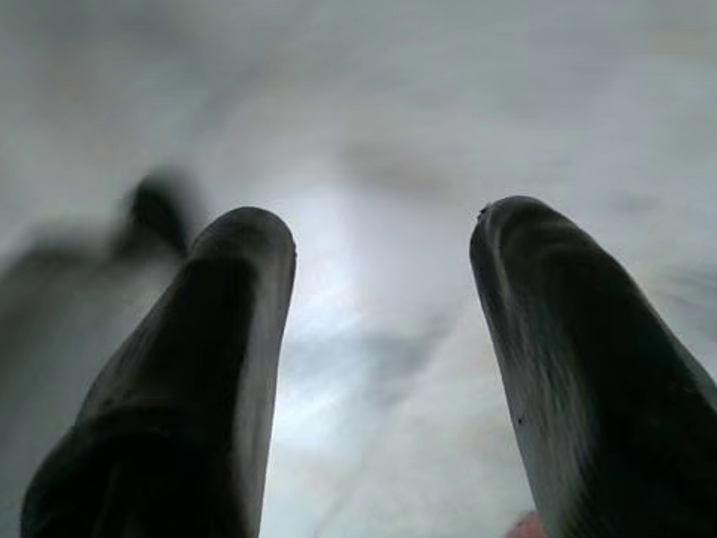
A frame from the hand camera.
**Which of the spot at pixel <413, 519> and the spot at pixel <187, 178> is at the greater distance from the camera?
(A) the spot at pixel <413, 519> (B) the spot at pixel <187, 178>**
A

**Is the spot at pixel <656, 341> at a shallower depth than the spot at pixel <416, 363>?
(A) No (B) Yes**
B

**is the camera less than 400 millimeters away from the spot at pixel <438, 365>
(A) Yes (B) No**
B

